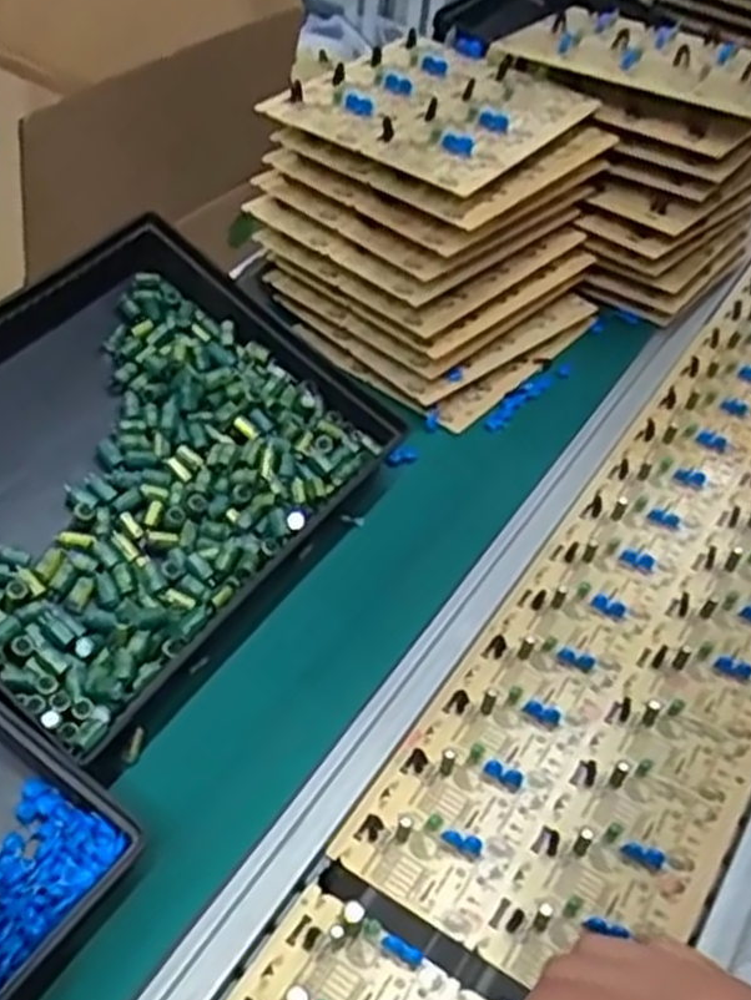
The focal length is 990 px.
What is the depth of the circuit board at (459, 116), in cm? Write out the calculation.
Edges: (256, 108), (595, 104)
Physical size ~ 17.0 cm
Size in pixels = sqrt((595 - 256)**2 + (108 - 104)**2) = 339 px
Depth = focal length * physical size / size in pixels = 990 * 17.0 / 339 = 49.6 cm
